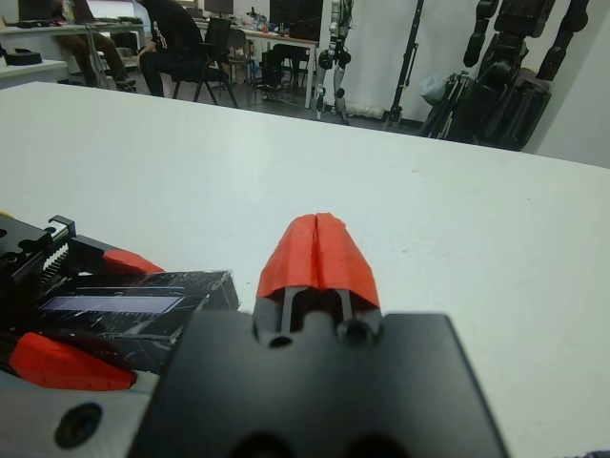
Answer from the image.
Q1. Depth reading at the surface at (578, 87) (mm)? Number only.
A1. 1611

Q2. Depth reading at the surface at (234, 263) (mm)? Number only.
A2. 213

Q3. Do you think the surface at (434, 16) or the surface at (173, 237) is closer to the camera?
A3. surface at (173, 237)

Q4. Of the surface at (583, 133) and the surface at (278, 219), which one is farther from the camera?
A4. surface at (583, 133)

Q5. What is the depth value of the surface at (232, 262) (mm)? Number only.
A5. 214

